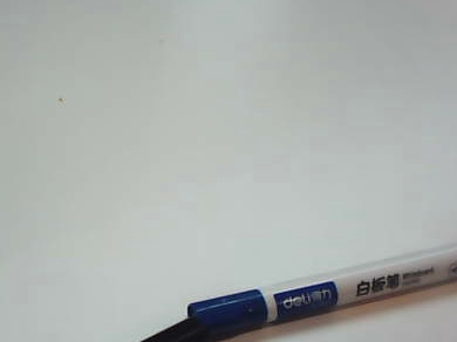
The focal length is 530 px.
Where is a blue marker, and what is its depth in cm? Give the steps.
Pixel: (236, 314)
Edge pixels: (350, 268), (357, 301)
Size in the image = √((357 − 350)² + (301 − 268)²) = 34 px
Actual size ≈ 1.4 cm
Distance = focal length × actual size ÷ size in the image = 530 × 1.4 ÷ 34 = 21.8 cm
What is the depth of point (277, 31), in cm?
45.8
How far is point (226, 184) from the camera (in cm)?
30.2
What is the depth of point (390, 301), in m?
0.24
